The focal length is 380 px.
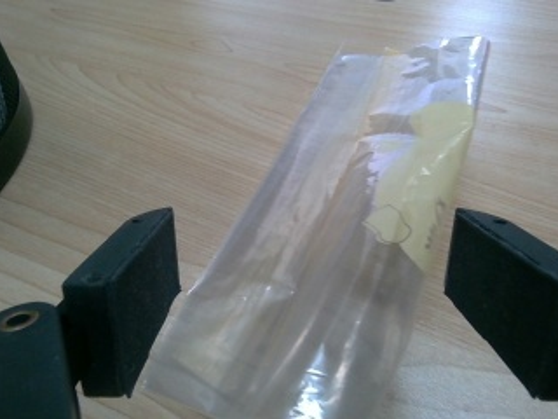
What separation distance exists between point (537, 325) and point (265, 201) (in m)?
0.12

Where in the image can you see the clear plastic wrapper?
(346, 236)

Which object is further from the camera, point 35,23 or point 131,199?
point 35,23

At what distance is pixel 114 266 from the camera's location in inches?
2.74

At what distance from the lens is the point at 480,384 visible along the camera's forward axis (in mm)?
128

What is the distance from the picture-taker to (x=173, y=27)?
0.27m

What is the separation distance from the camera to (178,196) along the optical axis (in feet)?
0.58

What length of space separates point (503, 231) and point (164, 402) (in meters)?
0.11

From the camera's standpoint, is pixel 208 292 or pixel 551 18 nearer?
pixel 208 292

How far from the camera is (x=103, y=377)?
2.69 inches

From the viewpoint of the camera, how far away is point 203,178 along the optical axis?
7.25 inches

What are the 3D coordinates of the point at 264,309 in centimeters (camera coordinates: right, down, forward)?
(-0.5, 3.6, 13.7)

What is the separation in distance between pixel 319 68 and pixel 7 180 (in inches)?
7.27

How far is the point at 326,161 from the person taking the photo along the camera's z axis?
0.19m

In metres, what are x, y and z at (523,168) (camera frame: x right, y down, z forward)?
(0.124, -0.021, 0.190)

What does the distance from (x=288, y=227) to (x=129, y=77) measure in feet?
0.49

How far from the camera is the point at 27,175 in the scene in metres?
0.18

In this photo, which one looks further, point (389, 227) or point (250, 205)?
point (250, 205)
